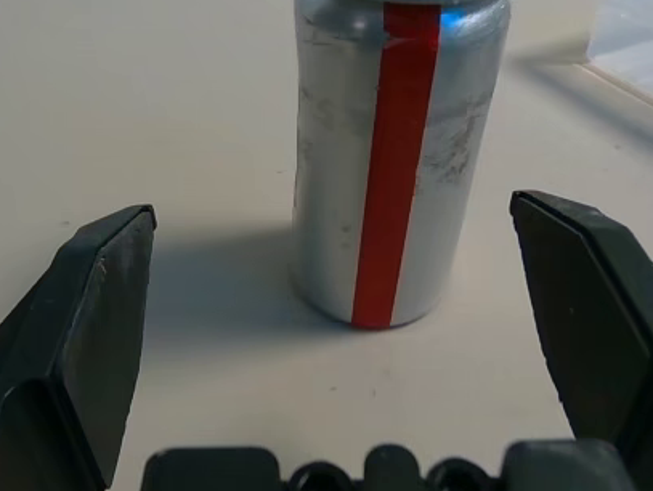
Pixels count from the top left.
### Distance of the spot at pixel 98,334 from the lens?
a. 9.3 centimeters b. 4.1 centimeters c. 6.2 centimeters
a. 9.3 centimeters

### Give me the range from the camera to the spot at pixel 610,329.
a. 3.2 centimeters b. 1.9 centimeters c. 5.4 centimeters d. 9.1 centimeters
d. 9.1 centimeters

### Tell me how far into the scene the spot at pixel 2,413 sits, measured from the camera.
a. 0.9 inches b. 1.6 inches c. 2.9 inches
c. 2.9 inches

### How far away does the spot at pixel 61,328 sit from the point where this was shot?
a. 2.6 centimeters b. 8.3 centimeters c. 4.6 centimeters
b. 8.3 centimeters

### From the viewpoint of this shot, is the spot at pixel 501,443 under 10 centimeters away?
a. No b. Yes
a. No

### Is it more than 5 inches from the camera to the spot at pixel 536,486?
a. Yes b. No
b. No

